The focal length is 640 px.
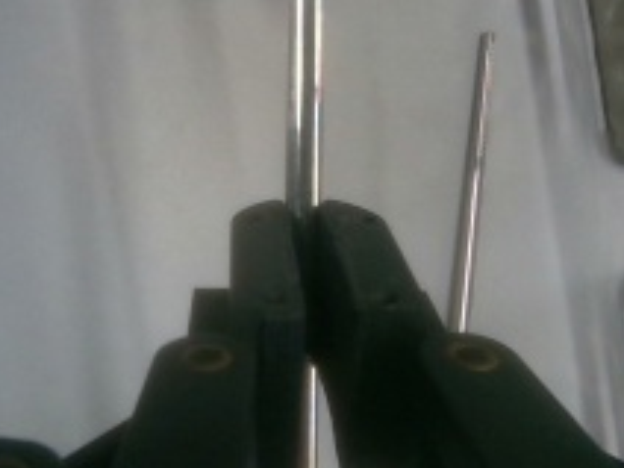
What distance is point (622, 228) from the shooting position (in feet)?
0.776

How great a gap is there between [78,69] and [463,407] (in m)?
0.148

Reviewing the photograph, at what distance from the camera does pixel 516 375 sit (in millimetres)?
69

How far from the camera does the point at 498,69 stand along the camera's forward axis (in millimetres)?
216

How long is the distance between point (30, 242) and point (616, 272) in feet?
0.643

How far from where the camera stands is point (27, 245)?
17.0cm

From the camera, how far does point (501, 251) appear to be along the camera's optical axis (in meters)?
0.221

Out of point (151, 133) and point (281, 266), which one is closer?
point (281, 266)

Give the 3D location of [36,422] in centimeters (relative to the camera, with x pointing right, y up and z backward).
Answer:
(-7.7, -5.3, -17.4)

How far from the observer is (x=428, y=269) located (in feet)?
0.697

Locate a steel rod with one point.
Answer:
[304, 48]

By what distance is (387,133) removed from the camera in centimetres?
20.4

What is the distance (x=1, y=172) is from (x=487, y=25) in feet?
0.518

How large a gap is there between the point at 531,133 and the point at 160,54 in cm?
12.5

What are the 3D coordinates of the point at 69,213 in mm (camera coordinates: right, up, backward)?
(-68, 6, -173)

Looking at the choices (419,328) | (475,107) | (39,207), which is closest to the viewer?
(419,328)

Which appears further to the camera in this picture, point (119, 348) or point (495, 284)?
point (495, 284)

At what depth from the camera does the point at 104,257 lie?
177 mm
